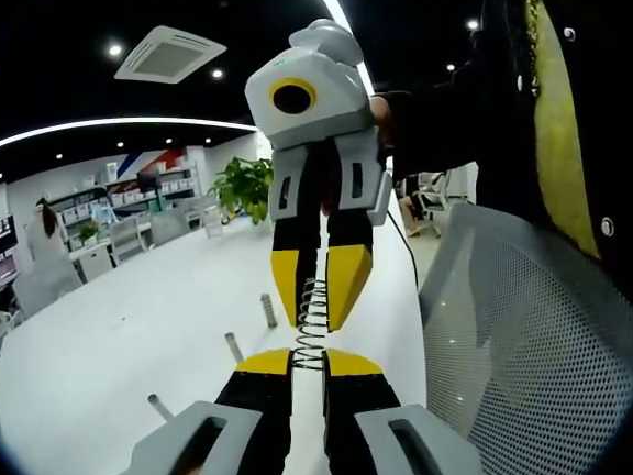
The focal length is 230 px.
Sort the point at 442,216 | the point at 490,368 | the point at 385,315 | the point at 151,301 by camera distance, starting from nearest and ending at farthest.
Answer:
the point at 490,368, the point at 385,315, the point at 151,301, the point at 442,216

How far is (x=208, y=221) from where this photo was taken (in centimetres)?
100.4

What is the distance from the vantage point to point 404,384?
20.1 cm

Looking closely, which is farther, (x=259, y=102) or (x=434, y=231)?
(x=434, y=231)

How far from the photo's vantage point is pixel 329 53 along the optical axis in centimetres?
11.3

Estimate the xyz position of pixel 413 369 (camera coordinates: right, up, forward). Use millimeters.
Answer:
(112, -150, 218)

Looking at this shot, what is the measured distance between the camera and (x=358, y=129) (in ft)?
0.477

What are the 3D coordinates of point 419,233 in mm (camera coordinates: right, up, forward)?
(1532, 62, 3231)

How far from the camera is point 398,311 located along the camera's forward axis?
13.09 inches

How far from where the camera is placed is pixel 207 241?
39.58 inches

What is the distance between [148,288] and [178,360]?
39.4cm

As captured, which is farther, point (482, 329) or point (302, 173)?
point (482, 329)

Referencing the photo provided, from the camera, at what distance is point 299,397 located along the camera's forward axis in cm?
20.7

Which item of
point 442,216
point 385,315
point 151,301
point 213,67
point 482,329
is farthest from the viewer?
point 442,216

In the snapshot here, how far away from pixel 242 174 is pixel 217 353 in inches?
27.01

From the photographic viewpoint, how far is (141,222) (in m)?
2.587

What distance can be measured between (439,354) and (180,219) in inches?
135.08

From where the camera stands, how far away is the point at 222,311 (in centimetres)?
39.9

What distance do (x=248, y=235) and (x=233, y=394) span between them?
37.02 inches

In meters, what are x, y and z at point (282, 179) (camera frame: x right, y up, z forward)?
(-0.024, 0.042, 0.163)

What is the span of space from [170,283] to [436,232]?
10.898 ft

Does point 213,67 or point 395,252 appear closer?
point 395,252

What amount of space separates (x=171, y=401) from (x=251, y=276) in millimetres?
374
